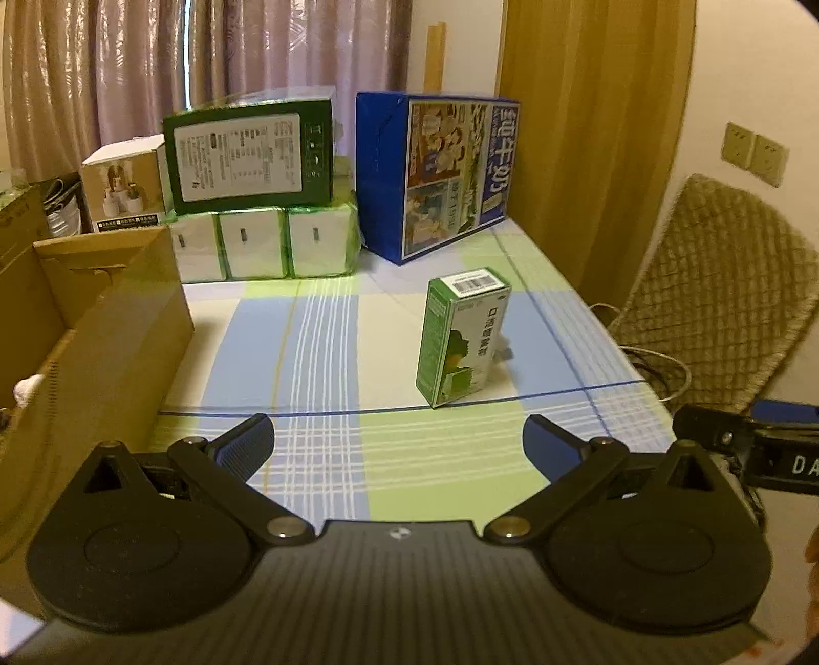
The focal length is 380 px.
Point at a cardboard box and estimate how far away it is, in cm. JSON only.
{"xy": [465, 312], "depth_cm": 27.1}
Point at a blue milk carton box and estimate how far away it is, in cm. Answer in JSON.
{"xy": [433, 160], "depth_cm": 46.6}
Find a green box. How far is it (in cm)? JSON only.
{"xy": [257, 149], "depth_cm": 37.7}
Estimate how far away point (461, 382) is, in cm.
32.3
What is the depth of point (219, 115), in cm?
34.4
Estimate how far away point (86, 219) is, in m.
1.151
